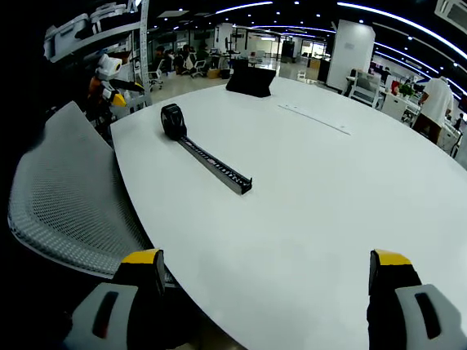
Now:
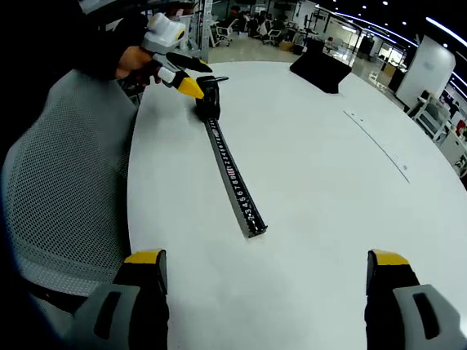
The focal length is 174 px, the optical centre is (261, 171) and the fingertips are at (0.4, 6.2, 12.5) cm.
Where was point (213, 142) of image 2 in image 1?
[189, 149]
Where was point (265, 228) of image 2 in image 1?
[251, 183]
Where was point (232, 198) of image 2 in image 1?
[219, 176]
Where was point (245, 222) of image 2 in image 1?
[235, 184]
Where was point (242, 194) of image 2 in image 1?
[226, 170]
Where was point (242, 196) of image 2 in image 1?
[226, 171]
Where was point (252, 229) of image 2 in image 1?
[242, 186]
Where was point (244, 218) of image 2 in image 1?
[234, 182]
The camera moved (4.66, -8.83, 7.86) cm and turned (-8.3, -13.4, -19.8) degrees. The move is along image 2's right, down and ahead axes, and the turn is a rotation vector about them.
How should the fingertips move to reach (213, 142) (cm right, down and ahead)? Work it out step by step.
Match in image 1: (189, 149)
Lens distortion: too large to triangulate
Depth by eye ≈ 29.9 cm
Right of the camera ≈ -8.6 cm
Down from the camera ≈ -5.2 cm
From the fingertips = (right, down, depth) - fingertips = (-8.6, -5.2, 29.9) - (0.4, 6.2, 12.5) = (-9.0, -11.4, 17.4) cm
Would the fingertips close on that exact spot? no
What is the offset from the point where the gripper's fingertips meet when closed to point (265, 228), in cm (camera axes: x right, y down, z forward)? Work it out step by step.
Match in image 1: (251, 183)
Lens distortion: small
With the camera's turn undone = (251, 183) rotated by (8.3, 13.4, 19.8) degrees = (292, 161)
Disparity in y = 161 - 228 = -67 px
Pixels from centre = 161 - 171 = -10 px
Depth = (focal length * move down - pixels from centre * move ahead) / disparity = (174 * (-8.83) - (-10) * 7.86) / (-67) = (-1536.42 - (-78.6)) / (-67) = -1457.82 / (-67) = 21.8 cm
Right of the camera ≈ 0.6 cm
Down from the camera ≈ 7.4 cm
From the fingertips = (right, down, depth) - fingertips = (0.6, 7.4, 21.8) - (0.4, 6.2, 12.5) = (0.2, 1.2, 9.3) cm
Would the fingertips close on that exact spot? no
